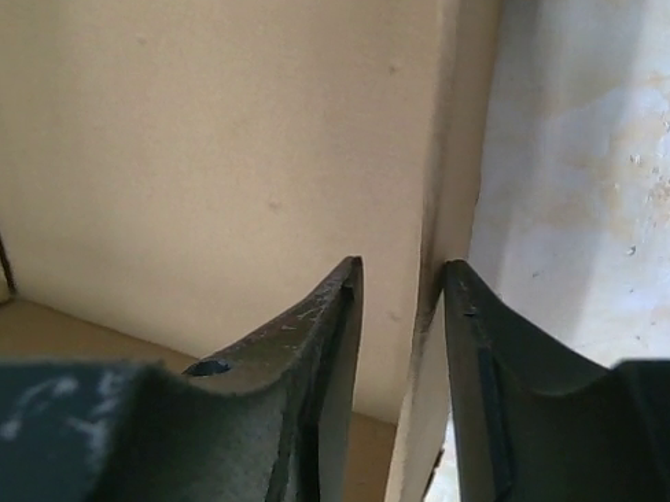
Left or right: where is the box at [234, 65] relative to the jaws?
Confirmed: left.

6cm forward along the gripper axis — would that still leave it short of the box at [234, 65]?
yes

